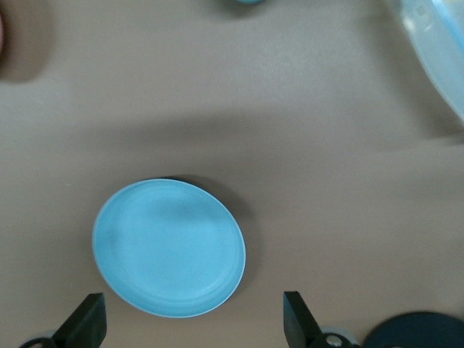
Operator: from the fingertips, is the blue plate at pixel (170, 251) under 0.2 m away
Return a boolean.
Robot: False
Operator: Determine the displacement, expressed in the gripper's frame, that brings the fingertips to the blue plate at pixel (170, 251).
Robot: Left 0.048 m; down 0.059 m; forward 0.246 m
